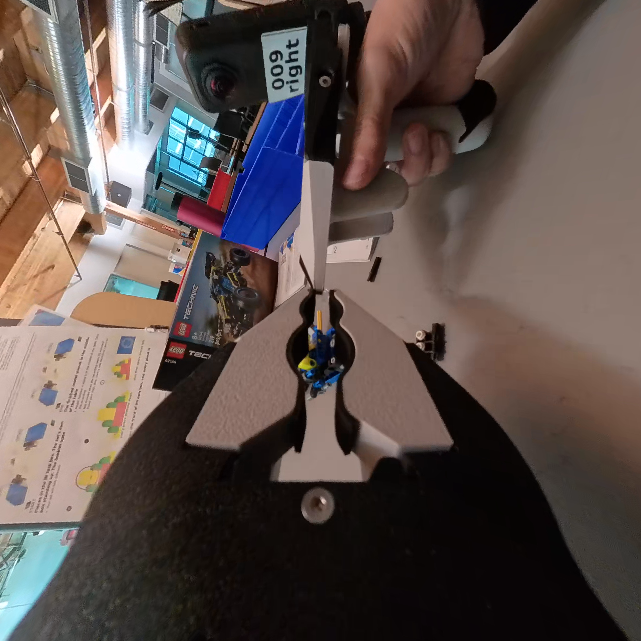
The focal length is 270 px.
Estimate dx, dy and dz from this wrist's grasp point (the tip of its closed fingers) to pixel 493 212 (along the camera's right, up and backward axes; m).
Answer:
(0.106, 0.052, -0.012)

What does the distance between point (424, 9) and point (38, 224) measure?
21.200 ft

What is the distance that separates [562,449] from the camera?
0.356ft

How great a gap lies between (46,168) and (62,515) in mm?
6602

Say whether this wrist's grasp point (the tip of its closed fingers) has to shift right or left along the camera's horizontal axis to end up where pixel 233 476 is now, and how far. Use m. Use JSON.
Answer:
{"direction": "left", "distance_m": 0.019}

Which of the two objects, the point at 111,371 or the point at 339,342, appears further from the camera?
the point at 111,371

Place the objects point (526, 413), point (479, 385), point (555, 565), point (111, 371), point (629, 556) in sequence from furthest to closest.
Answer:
point (111, 371), point (479, 385), point (526, 413), point (629, 556), point (555, 565)

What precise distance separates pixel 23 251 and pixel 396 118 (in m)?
6.303

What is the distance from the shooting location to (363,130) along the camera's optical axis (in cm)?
13.8

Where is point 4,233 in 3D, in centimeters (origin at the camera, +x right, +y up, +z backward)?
(-484.5, 132.8, -412.3)

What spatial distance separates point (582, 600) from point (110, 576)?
74mm

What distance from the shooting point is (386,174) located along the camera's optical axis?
149 millimetres

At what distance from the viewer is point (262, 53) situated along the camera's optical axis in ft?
0.558

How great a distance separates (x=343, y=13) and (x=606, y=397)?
238 mm

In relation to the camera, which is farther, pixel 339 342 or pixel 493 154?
pixel 493 154

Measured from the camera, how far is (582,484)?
0.332 ft

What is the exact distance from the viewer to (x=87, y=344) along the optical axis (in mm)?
451

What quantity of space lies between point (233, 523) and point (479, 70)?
1.029ft

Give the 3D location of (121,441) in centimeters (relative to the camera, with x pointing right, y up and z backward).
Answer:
(-30.1, -18.3, -40.8)

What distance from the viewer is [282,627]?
3.7 cm

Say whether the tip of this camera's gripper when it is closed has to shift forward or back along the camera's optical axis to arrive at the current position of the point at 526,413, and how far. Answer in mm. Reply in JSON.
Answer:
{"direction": "back", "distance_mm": 30}

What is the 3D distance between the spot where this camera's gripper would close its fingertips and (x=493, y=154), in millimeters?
150

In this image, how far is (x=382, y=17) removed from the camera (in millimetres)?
139

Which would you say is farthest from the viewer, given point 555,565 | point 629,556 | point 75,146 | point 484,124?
point 75,146

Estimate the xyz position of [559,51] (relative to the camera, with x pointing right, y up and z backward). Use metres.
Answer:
(0.140, 0.157, -0.157)

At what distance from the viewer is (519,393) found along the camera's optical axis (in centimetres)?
12.6

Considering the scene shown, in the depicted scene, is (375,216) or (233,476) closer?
(233,476)
